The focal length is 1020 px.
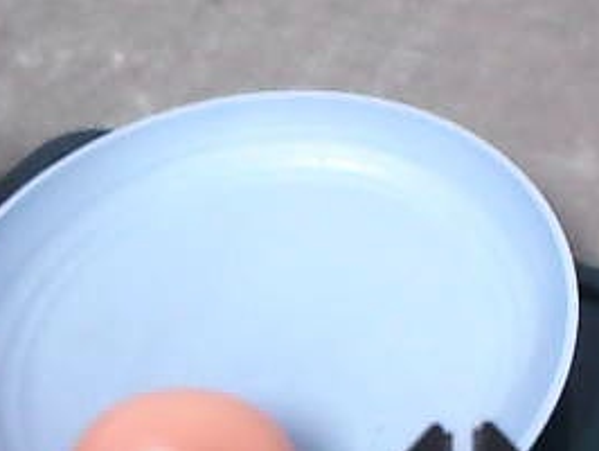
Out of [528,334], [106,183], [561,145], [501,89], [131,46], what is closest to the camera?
[528,334]

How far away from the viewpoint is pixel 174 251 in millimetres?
369

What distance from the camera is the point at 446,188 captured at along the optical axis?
0.361m

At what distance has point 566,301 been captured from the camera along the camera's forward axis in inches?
11.86

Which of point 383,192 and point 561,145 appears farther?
point 561,145

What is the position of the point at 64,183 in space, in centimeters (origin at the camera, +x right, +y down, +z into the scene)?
(-8.0, -1.5, 37.1)

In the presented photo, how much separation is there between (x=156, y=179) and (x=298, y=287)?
70 millimetres

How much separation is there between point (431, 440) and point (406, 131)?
0.261m

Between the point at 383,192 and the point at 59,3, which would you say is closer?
the point at 383,192

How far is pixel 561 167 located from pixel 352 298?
0.354 feet

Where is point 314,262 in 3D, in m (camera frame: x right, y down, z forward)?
(0.005, 0.013, 0.358)

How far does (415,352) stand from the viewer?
32.6 cm

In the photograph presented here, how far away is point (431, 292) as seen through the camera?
34.1 cm

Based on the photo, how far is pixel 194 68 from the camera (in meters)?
0.468

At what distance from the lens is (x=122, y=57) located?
0.480m

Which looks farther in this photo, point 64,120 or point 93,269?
point 64,120

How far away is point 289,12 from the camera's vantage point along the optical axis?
19.43 inches

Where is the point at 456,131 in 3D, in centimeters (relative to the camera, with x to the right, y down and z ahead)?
(5.5, -3.4, 36.0)

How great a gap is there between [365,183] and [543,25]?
5.80 inches

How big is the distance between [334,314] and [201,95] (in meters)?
0.150

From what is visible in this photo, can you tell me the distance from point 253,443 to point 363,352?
65 mm

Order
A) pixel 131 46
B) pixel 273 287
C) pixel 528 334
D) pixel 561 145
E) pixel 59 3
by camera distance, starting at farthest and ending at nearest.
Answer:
1. pixel 59 3
2. pixel 131 46
3. pixel 561 145
4. pixel 273 287
5. pixel 528 334

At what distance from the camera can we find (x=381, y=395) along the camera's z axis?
0.317m
